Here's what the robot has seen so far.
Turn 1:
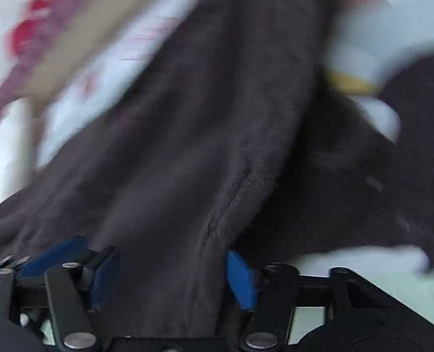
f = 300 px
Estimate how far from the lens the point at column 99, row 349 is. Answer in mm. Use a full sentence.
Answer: The distance from the camera to the point at column 99, row 349 is 51 millimeters.
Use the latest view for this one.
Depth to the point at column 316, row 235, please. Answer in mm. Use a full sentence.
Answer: The z-distance from the camera to the point at column 316, row 235 is 155 millimeters.
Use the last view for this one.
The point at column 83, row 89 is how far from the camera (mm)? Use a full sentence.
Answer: The picture puts the point at column 83, row 89 at a depth of 517 millimeters.
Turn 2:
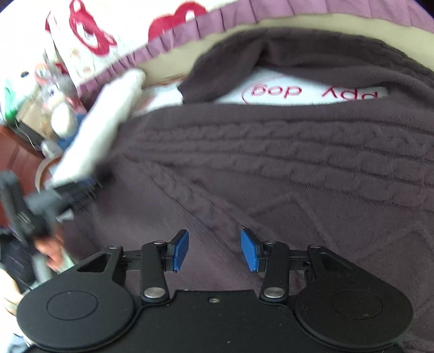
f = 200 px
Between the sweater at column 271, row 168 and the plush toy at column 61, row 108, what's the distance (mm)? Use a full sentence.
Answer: The plush toy at column 61, row 108 lies at a distance from the sweater at column 271, row 168 of about 792 millimeters.
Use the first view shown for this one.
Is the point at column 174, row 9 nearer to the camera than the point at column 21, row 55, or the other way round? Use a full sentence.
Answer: Between the point at column 21, row 55 and the point at column 174, row 9, the one closer to the camera is the point at column 174, row 9.
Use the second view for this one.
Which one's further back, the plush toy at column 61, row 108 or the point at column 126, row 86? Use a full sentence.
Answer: As for the plush toy at column 61, row 108 and the point at column 126, row 86, the farther away is the plush toy at column 61, row 108.
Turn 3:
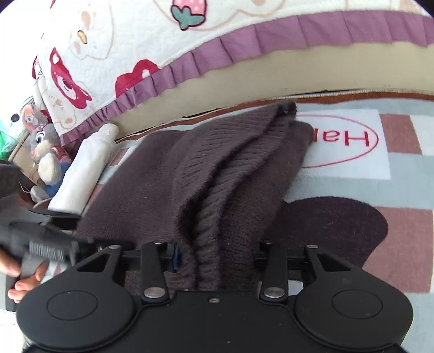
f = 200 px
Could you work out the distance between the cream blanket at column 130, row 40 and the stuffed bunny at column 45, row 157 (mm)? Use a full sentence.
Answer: The actual distance between the cream blanket at column 130, row 40 and the stuffed bunny at column 45, row 157 is close to 632 millimeters.
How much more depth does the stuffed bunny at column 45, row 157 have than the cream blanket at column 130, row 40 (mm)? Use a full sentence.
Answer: The extra depth of the stuffed bunny at column 45, row 157 over the cream blanket at column 130, row 40 is 313 millimeters.
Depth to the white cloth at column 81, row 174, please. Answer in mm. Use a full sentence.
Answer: In camera coordinates, the white cloth at column 81, row 174 has a depth of 468 millimeters.
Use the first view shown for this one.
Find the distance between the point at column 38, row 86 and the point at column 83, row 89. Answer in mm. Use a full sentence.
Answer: From the point at column 38, row 86 to the point at column 83, row 89 it is 173 millimeters.
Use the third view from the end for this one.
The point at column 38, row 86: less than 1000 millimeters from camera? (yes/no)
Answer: Yes.
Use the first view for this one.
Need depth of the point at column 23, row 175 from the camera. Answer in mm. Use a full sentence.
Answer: The point at column 23, row 175 is at a depth of 542 millimeters.
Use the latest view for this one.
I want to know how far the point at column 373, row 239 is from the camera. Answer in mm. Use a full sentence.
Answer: Looking through the camera, the point at column 373, row 239 is about 121 millimeters away.
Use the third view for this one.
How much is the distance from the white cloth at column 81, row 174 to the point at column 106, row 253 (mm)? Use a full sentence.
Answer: Between the white cloth at column 81, row 174 and the point at column 106, row 253, the distance is 506 millimeters.
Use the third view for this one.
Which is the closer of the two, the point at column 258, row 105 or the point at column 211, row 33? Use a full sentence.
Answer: The nearer to the camera, of the point at column 258, row 105 and the point at column 211, row 33, is the point at column 211, row 33.
